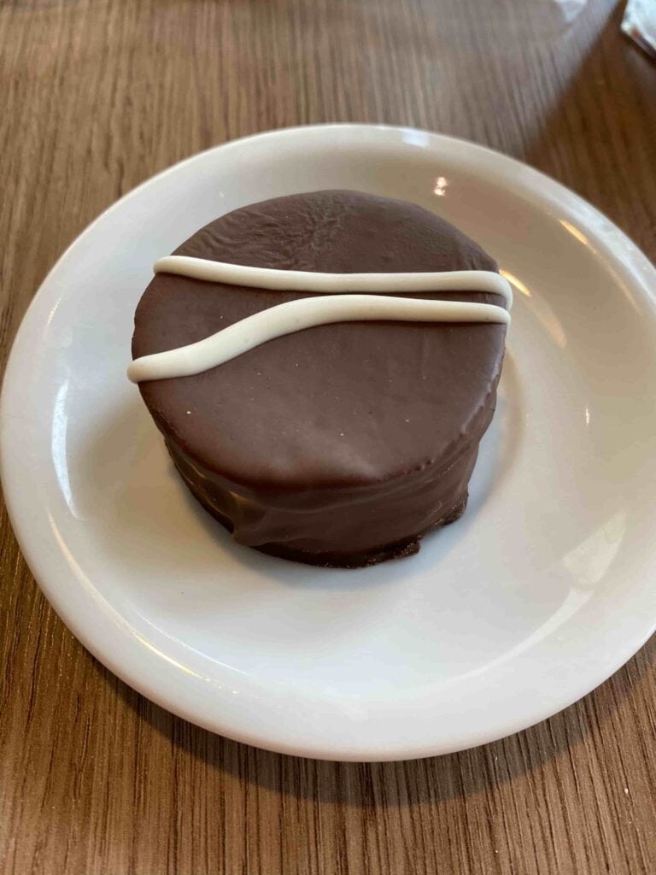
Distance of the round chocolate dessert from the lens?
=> 0.198 m
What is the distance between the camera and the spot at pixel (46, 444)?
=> 0.210 m
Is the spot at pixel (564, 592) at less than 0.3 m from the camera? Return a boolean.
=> True
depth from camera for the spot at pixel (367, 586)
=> 0.206 m
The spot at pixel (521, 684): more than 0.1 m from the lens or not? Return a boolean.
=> True
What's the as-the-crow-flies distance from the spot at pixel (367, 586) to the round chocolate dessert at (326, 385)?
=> 0.042 m
